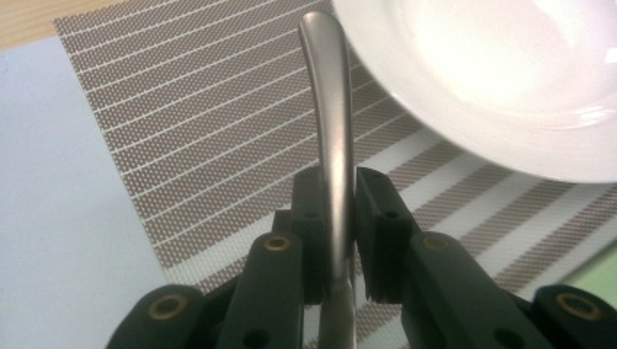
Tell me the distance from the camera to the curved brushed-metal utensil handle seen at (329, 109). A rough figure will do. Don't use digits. Ten centimetres
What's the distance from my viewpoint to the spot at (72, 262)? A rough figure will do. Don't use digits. Thirteen centimetres
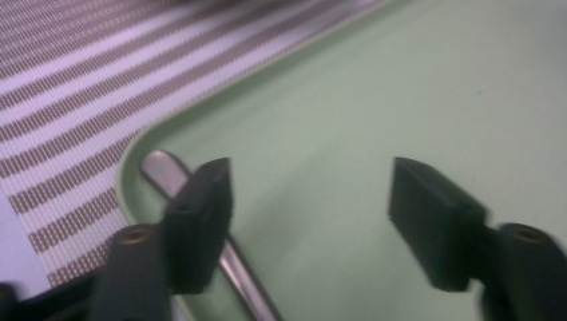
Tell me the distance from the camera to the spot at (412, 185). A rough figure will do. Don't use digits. Nine centimetres
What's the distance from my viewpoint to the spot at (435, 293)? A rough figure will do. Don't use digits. Thirteen centimetres
